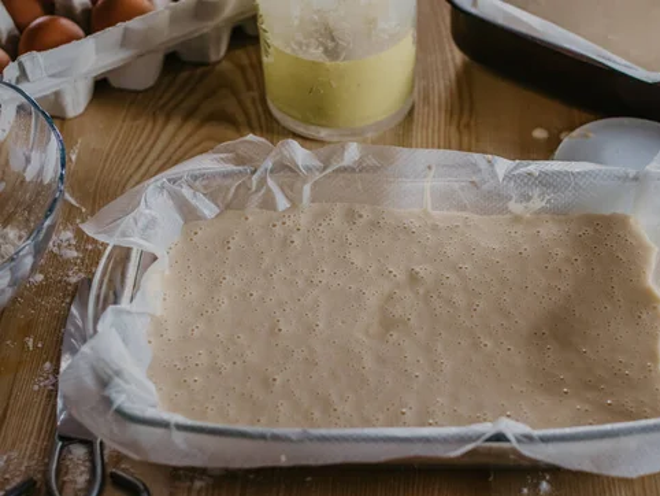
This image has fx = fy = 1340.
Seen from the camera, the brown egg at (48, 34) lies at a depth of 104.2 centimetres.
